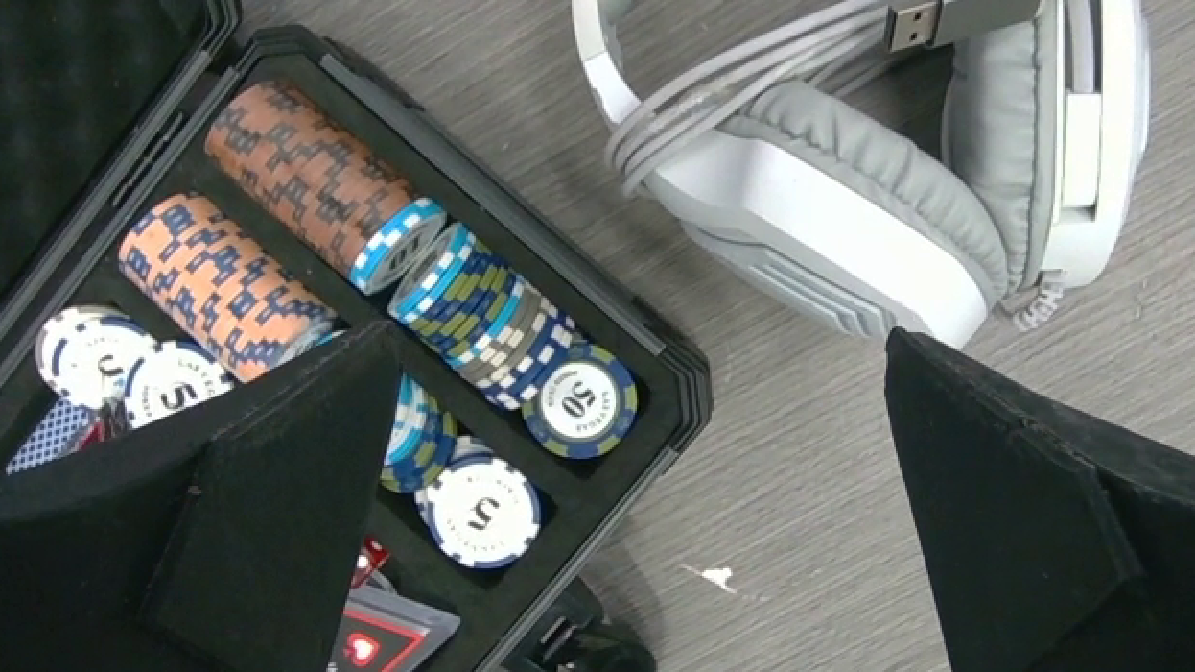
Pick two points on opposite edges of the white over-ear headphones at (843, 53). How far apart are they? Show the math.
True size ~ 17.0 cm
Opposite edges: (577, 37), (1147, 72)
Size in pixels = sqrt((1147 - 577)**2 + (72 - 37)**2) = 571 px
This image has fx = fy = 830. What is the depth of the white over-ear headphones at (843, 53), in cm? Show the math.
Depth = focal length * true size / size in pixels = 830 * 17.0 / 571 = 24.7 cm
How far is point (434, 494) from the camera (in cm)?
28.8
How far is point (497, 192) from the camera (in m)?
0.30
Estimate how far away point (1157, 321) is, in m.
0.31
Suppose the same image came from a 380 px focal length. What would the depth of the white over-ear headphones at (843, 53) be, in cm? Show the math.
Depth = focal length * true size / size in pixels = 380 * 17.0 / 571 = 11.3 cm
